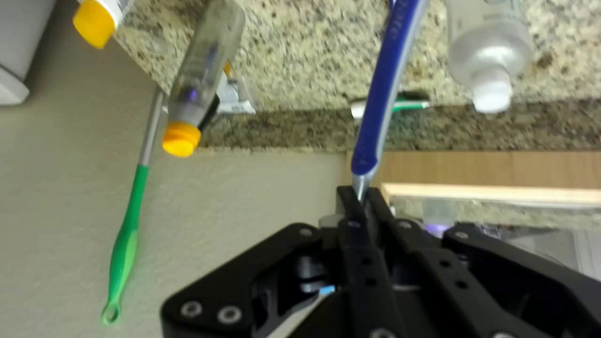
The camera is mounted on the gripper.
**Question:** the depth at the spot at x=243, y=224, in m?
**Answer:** 0.568

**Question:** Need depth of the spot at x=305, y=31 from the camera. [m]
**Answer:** 0.430

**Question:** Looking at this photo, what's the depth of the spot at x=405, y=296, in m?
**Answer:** 0.093

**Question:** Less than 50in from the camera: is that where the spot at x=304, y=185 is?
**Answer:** Yes.

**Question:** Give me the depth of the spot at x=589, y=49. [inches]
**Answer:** 15.2

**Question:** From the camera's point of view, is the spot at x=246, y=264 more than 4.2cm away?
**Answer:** Yes.

